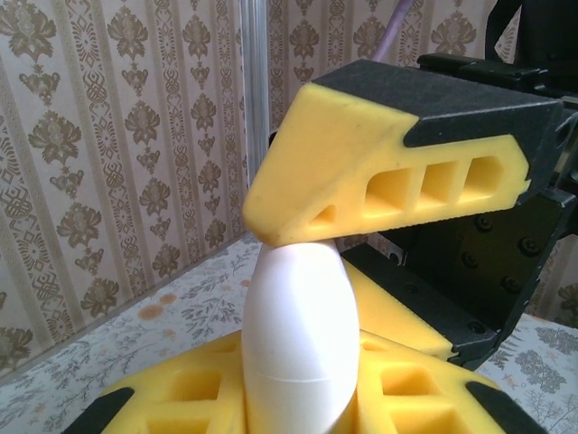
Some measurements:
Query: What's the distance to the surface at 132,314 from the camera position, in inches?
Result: Roughly 23.3 inches.
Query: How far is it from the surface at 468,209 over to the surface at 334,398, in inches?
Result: Roughly 2.1 inches.
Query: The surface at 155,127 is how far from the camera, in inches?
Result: Roughly 24.4 inches.
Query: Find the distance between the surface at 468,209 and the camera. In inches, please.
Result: Roughly 3.2 inches.
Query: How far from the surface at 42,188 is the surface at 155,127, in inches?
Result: Roughly 8.2 inches.
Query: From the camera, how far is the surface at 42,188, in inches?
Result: Roughly 19.2 inches.
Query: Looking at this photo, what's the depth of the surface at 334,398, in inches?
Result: Roughly 2.2 inches.
